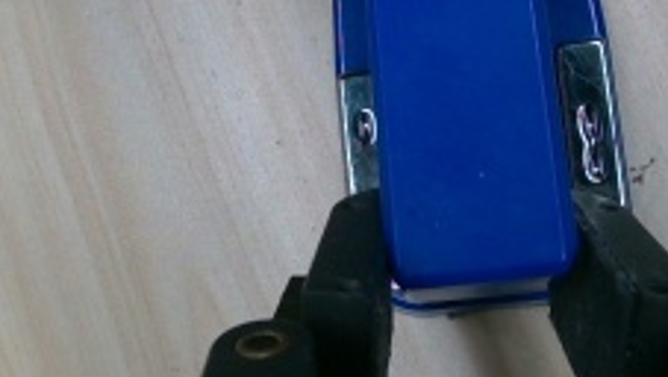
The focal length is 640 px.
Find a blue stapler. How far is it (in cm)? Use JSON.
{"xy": [469, 36], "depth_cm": 8.5}
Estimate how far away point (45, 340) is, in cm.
15.1
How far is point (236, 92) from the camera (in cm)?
14.8
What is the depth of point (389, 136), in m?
0.084
